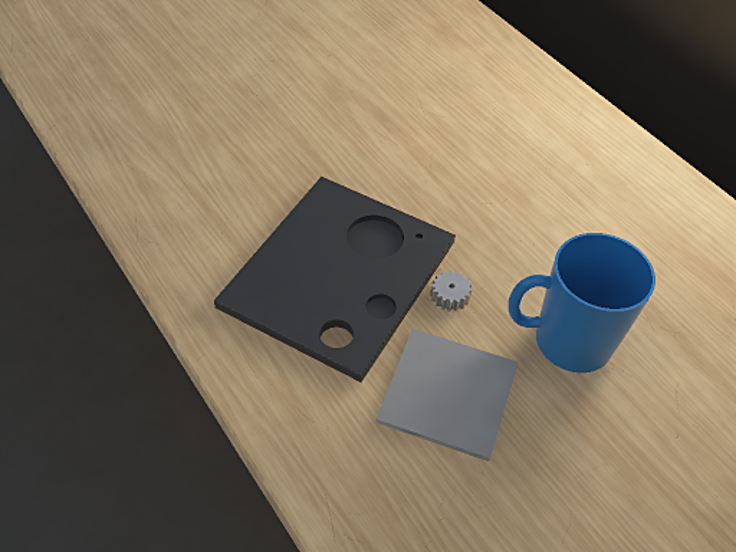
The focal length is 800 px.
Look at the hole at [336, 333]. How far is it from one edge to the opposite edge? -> ~2.9 cm
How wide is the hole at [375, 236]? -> ~5.4 cm
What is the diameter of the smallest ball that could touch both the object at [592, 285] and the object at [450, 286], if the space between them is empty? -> ~4.6 cm
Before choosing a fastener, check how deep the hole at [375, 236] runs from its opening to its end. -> ~0.7 cm
